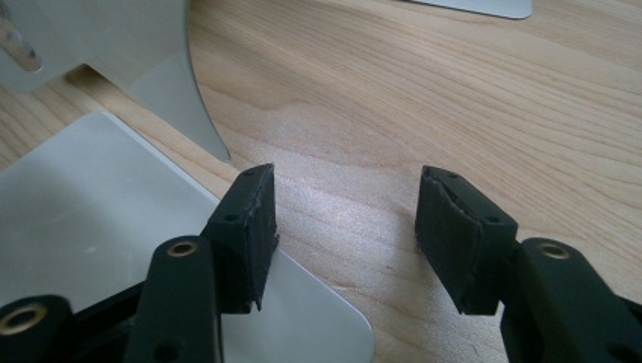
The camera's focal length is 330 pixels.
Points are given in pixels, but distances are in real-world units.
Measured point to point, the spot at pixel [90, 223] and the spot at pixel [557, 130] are 7.0 inches apart.
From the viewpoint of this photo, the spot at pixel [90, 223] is 4.3 inches away.
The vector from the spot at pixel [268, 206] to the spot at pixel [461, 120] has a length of 3.5 inches.
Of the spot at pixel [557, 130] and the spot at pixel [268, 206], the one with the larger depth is the spot at pixel [557, 130].
